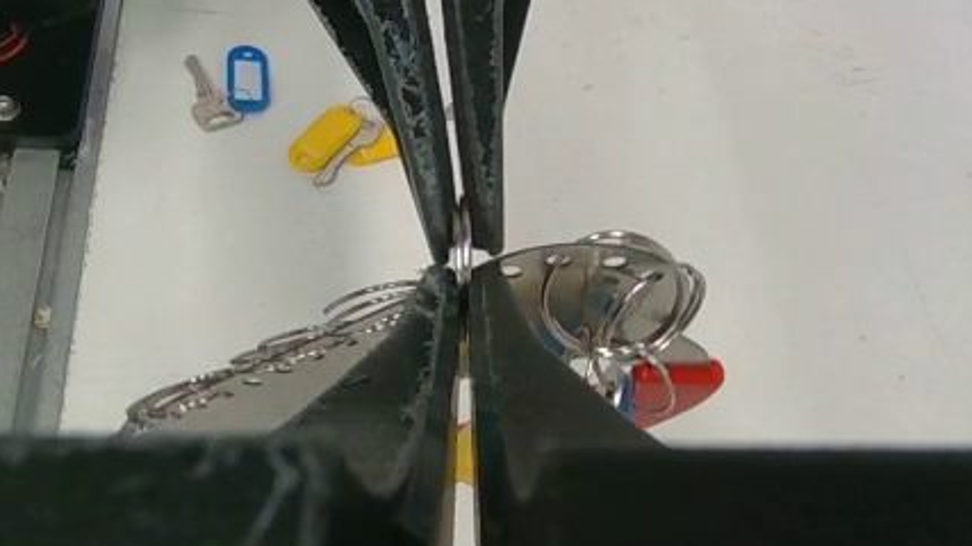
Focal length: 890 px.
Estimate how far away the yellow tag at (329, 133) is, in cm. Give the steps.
Real span ~ 4.3 cm
Edge pixels: (297, 166), (352, 112)
Span in pixels = sqrt((352 - 297)**2 + (166 - 112)**2) = 77 px
Depth = focal length * real span / span in pixels = 890 * 4.3 / 77 = 49.7 cm
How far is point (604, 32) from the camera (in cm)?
57.3
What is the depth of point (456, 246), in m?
0.147
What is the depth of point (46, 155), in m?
0.439
